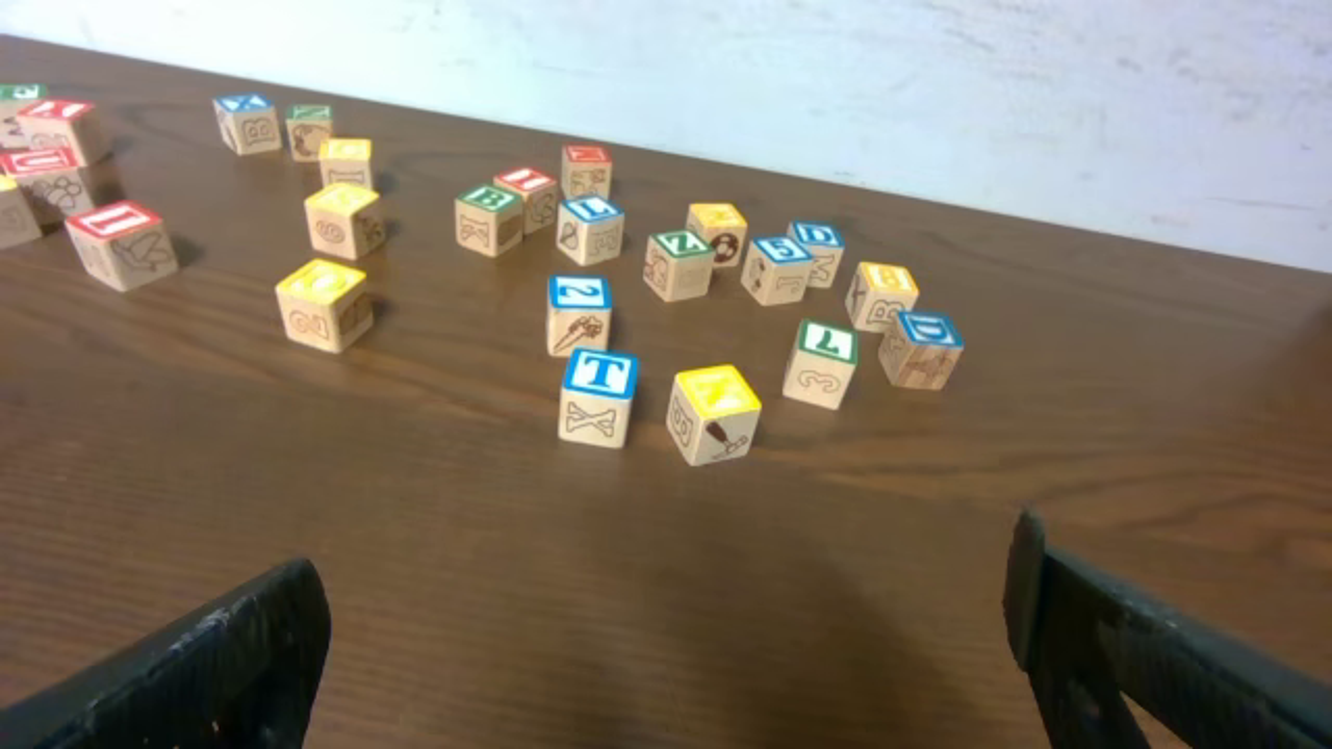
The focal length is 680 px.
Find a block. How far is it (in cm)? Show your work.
Location: (598, 375)
Edges: (588, 444), (605, 352)
Span in the image = √((605 − 588)² + (444 − 352)²) = 94 px
Actual span ≈ 4.1 cm
Distance = focal length × actual span / span in the image = 680 × 4.1 / 94 = 29.7 cm
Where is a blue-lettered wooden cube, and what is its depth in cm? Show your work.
Location: (579, 292)
Edges: (548, 315), (610, 315)
Span in the image = 610 − 548 = 62 px
Actual span ≈ 3.0 cm
Distance = focal length × actual span / span in the image = 680 × 3.0 / 62 = 32.9 cm
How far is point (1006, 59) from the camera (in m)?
0.495
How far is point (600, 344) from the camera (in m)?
0.338
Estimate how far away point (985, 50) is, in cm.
49.4
